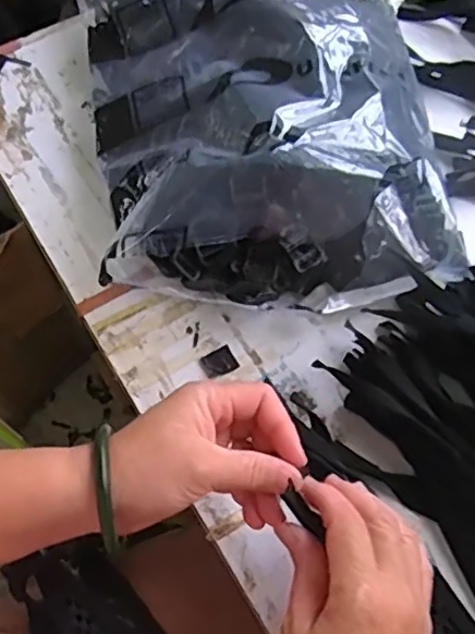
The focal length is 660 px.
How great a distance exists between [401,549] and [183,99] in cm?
34.9

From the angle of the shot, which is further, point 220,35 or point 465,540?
point 220,35

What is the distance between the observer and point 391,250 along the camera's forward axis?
47.5 centimetres

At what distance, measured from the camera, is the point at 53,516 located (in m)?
0.334

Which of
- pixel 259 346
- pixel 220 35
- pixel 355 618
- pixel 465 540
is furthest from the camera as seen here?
pixel 220 35

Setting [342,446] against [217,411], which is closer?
[217,411]

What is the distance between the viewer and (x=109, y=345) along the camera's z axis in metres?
0.477

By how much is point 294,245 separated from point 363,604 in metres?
0.255

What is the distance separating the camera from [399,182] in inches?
18.69

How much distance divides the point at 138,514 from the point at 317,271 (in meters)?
0.233

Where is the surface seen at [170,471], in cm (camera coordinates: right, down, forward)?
(-3.5, 8.0, 34.1)

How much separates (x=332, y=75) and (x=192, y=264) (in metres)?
0.171

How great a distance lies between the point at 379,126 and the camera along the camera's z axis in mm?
460

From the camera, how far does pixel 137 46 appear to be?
54.9 centimetres

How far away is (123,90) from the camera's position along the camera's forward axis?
53.0 cm

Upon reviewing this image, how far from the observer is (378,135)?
456 mm

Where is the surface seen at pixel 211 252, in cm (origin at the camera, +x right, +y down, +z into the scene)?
(-1.9, -4.7, 47.8)

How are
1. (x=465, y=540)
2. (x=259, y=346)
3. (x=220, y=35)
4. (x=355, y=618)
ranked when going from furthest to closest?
1. (x=220, y=35)
2. (x=259, y=346)
3. (x=465, y=540)
4. (x=355, y=618)

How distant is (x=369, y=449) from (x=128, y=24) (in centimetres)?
39.3

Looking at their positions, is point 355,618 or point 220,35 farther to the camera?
point 220,35

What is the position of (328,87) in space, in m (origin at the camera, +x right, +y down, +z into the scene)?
(0.065, -0.165, 0.479)

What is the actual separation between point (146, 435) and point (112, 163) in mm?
248

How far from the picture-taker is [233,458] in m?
0.358
